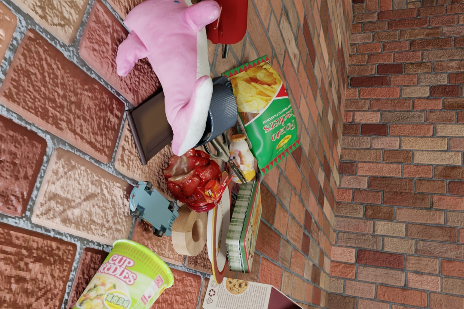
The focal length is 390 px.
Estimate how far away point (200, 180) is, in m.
0.621
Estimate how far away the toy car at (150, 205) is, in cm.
60.7
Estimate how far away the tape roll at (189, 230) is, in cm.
73.2
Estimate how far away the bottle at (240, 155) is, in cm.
90.3
